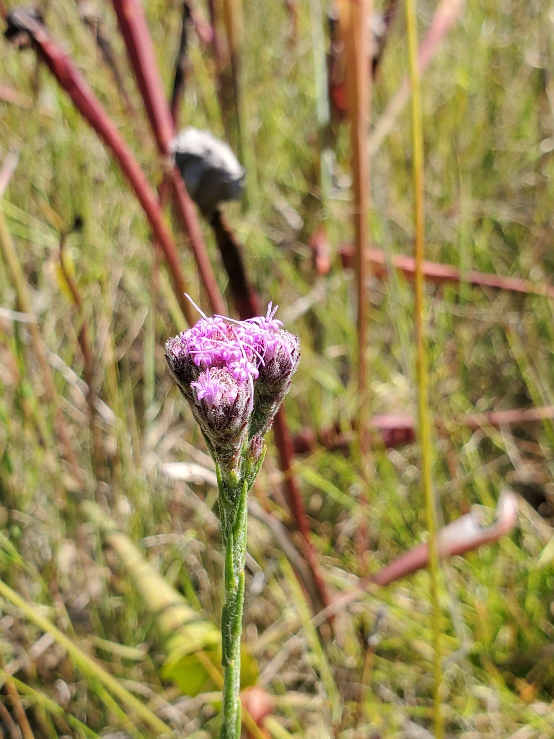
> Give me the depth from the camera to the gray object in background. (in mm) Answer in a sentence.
The gray object in background sits about 331 millimetres away.
